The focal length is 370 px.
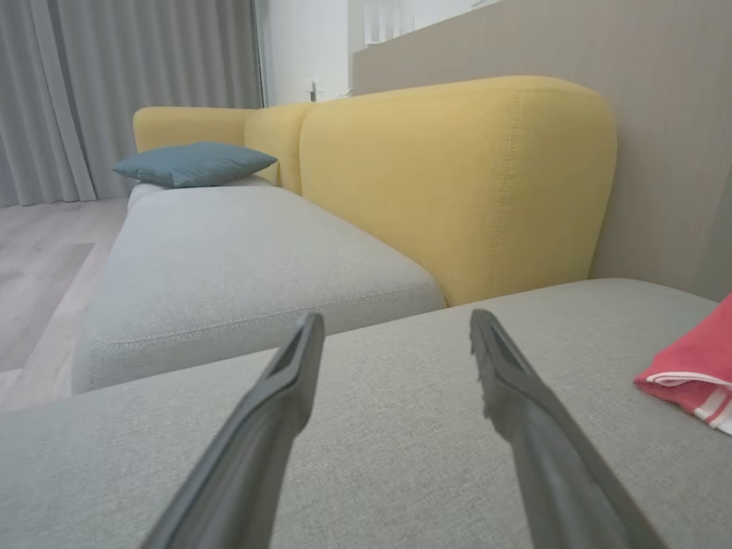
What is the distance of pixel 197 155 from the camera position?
1.555m

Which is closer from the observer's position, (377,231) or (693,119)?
(693,119)

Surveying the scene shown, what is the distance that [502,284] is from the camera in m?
0.644

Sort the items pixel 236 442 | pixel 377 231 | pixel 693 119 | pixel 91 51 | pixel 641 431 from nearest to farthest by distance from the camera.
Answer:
pixel 236 442
pixel 641 431
pixel 693 119
pixel 377 231
pixel 91 51

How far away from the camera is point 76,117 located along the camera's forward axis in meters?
2.906

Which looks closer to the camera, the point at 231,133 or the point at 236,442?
the point at 236,442

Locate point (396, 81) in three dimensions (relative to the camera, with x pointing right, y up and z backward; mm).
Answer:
(114, 701, -1375)

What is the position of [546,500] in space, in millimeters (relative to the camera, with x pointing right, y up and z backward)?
(30, -38, -58)

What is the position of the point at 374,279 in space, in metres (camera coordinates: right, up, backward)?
(0.016, -0.009, -0.628)

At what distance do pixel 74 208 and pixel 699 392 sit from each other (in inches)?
135.91

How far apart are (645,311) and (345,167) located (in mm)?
866

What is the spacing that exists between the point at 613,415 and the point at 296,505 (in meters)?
0.235

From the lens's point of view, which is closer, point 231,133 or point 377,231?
point 377,231

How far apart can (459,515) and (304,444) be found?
0.108 meters

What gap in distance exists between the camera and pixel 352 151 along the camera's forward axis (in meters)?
1.053

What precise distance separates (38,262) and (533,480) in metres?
2.201

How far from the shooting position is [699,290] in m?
0.616

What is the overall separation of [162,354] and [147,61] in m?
3.362

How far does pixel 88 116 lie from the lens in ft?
9.628

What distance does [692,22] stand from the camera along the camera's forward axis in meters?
0.550

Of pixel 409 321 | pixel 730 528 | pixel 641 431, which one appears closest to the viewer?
pixel 730 528

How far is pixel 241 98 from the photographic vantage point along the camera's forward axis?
3.329m

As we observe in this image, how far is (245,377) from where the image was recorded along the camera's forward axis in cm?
33.8
